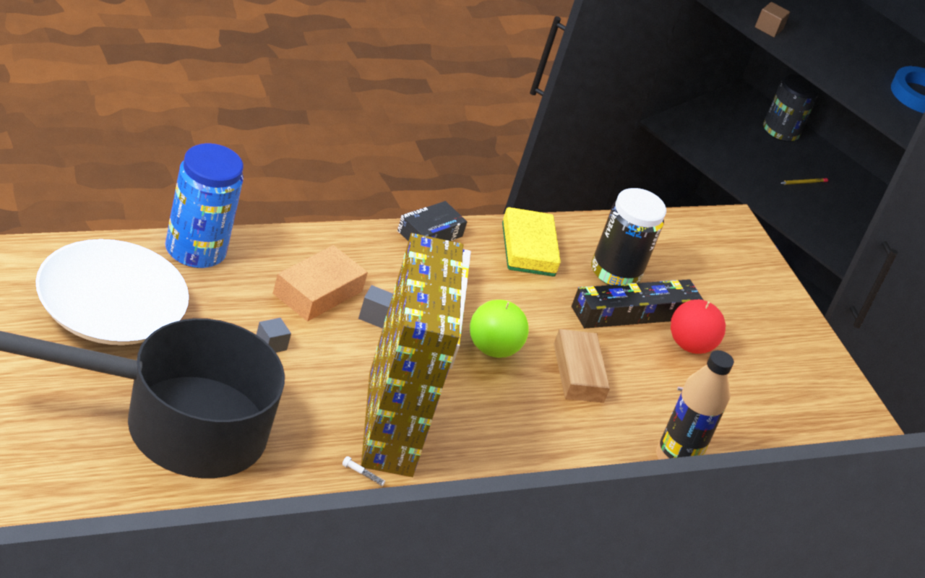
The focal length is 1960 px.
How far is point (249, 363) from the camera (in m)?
2.319
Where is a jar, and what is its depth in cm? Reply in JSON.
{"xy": [204, 205], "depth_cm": 243.4}
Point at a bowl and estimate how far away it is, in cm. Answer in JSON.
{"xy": [110, 290], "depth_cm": 242.8}
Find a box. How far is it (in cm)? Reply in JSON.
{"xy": [319, 282], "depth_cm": 248.9}
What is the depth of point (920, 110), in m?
3.355
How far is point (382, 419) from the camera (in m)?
2.258
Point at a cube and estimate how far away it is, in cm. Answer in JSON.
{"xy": [274, 334], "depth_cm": 240.3}
